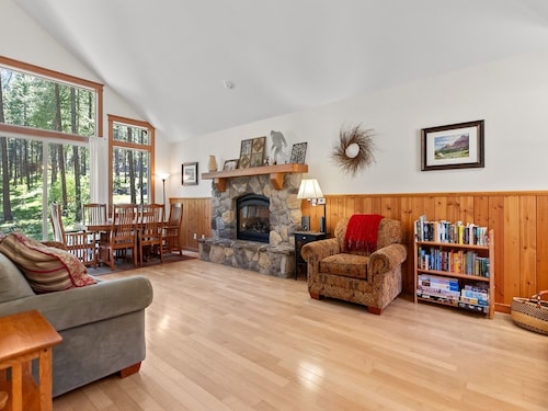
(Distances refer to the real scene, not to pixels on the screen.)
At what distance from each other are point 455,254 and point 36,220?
6.40 metres

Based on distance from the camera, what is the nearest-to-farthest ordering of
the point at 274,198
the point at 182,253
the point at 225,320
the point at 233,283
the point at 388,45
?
the point at 225,320 → the point at 388,45 → the point at 233,283 → the point at 274,198 → the point at 182,253

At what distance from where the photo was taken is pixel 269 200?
16.3 ft

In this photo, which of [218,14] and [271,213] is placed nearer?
[218,14]

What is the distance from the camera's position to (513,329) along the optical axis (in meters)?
2.54

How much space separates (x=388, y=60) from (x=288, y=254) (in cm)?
272

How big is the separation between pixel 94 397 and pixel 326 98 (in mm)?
4015

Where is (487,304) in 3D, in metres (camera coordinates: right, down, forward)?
(1.98, 0.92, 2.78)

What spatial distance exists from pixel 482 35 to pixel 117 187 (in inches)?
252

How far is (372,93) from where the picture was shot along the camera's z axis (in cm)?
380

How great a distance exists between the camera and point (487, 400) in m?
1.63

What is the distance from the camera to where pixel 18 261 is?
158 cm

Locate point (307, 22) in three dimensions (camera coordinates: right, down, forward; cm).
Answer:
(37, -204, 329)

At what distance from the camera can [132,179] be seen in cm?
647

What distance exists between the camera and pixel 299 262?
167 inches

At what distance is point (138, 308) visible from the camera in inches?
73.0

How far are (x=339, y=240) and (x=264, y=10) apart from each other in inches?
110

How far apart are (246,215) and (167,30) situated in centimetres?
314

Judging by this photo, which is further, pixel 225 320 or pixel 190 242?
pixel 190 242

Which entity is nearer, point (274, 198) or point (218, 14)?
point (218, 14)

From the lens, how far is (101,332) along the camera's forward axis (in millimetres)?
1706

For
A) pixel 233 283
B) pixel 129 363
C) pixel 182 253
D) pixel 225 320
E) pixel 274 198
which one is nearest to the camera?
pixel 129 363

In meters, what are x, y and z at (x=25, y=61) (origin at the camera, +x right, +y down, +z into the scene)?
(-4.27, -2.46, 4.96)
